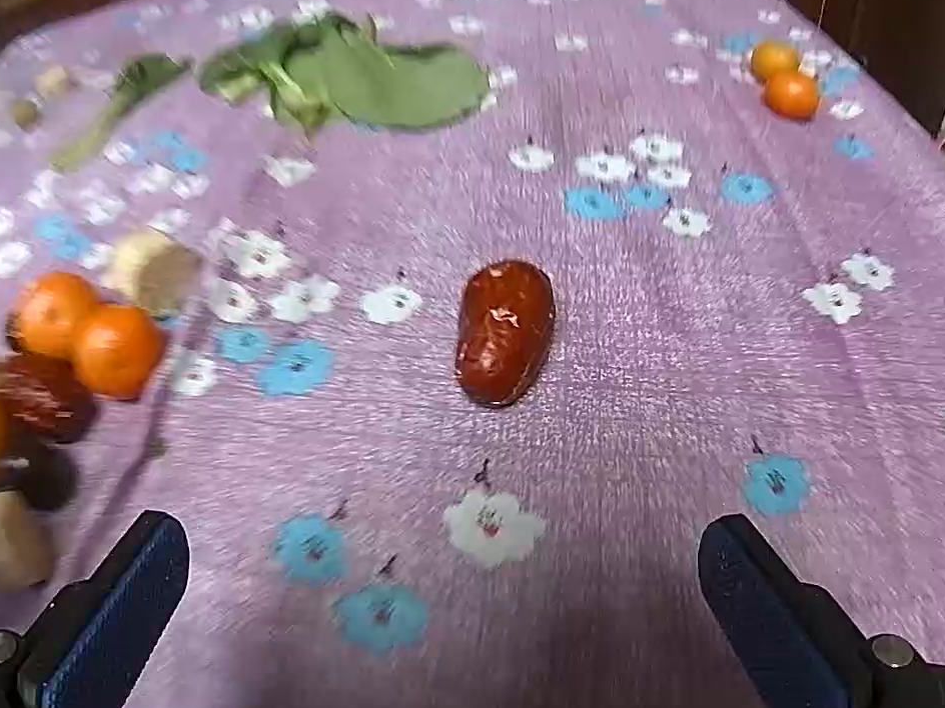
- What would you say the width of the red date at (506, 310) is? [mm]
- 29 mm
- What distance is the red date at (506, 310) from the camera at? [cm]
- 18.7 cm
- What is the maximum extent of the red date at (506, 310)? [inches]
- 1.9 in
